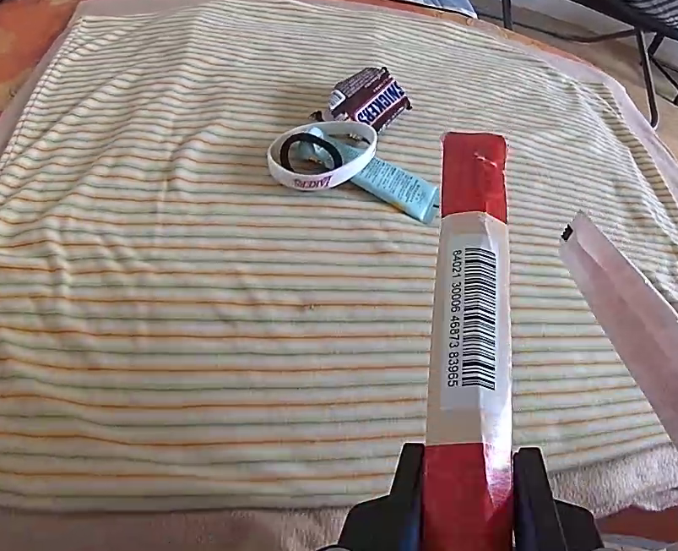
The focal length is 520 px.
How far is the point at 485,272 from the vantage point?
0.387 ft

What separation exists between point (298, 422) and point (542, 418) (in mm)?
127

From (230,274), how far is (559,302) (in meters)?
0.20

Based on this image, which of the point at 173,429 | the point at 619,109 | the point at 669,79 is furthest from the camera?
the point at 669,79

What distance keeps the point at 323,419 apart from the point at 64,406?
0.404 ft

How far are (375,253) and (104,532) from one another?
0.20 m

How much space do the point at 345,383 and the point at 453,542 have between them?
161 millimetres

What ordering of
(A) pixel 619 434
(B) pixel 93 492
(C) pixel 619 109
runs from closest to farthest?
1. (B) pixel 93 492
2. (A) pixel 619 434
3. (C) pixel 619 109

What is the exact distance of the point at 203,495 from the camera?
195 millimetres

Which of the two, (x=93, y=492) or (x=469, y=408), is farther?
(x=93, y=492)

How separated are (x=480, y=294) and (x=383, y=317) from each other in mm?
160

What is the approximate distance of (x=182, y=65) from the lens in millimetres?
388

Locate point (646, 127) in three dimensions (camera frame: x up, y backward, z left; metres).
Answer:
(0.198, -0.553, -0.371)

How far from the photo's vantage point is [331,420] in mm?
232

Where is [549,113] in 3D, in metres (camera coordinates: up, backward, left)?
(0.162, -0.461, -0.196)

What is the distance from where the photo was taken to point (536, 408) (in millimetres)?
253

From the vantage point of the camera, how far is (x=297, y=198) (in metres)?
0.32

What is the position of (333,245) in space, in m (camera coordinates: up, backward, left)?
(0.017, -0.298, 0.003)

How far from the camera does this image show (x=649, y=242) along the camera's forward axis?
37.3cm

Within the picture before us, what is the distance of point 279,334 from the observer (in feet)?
0.84

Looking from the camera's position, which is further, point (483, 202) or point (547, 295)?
point (547, 295)

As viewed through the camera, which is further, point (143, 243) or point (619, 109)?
point (619, 109)

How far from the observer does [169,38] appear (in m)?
0.41
